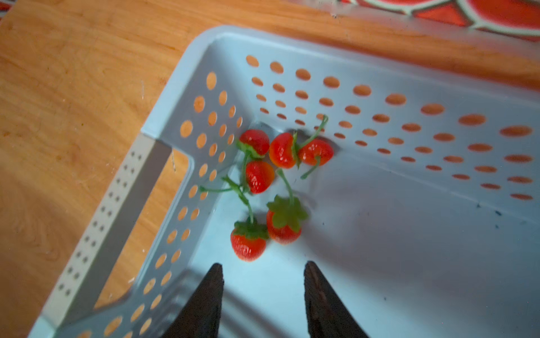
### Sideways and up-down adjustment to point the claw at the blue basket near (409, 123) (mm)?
76 millimeters right, 61 millimeters up

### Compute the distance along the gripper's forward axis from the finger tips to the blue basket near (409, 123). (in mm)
approx. 38 millimeters

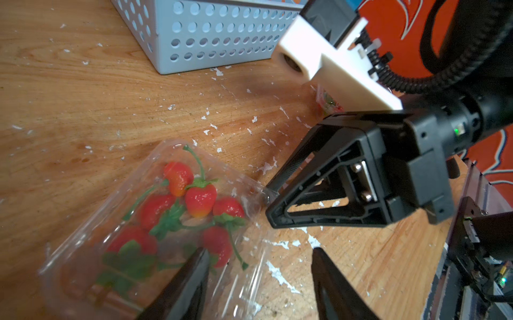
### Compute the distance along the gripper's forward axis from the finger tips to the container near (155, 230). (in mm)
approx. 29 millimeters

